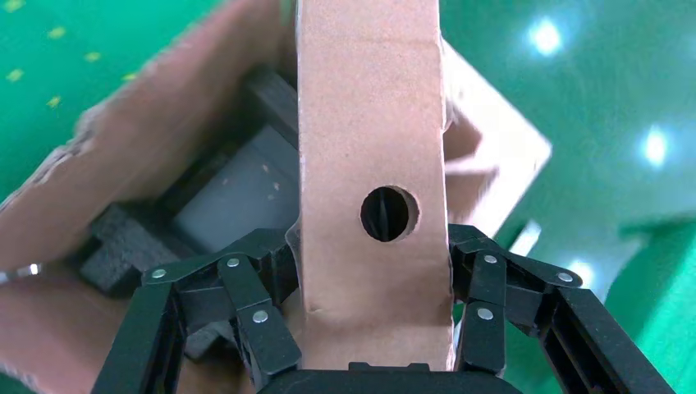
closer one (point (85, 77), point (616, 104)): point (85, 77)
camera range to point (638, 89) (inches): 24
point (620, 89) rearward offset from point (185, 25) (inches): 6
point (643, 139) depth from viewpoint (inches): 24
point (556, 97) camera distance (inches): 22
